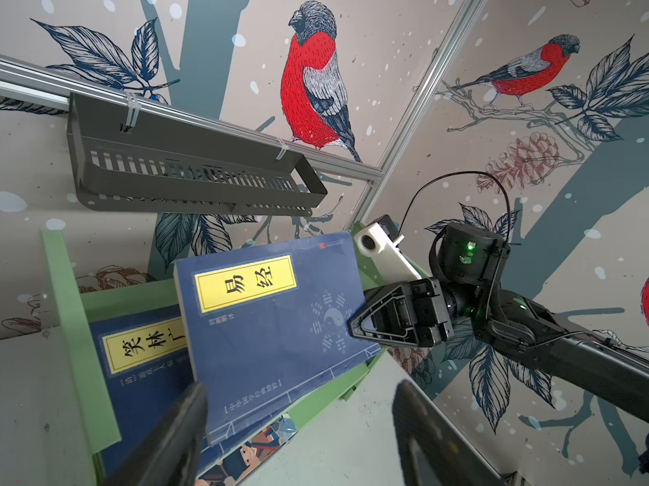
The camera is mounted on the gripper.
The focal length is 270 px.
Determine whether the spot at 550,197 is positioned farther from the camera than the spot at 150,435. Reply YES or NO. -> YES
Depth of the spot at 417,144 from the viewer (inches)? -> Around 33.9 inches
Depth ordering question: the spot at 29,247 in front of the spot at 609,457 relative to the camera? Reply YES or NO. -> YES
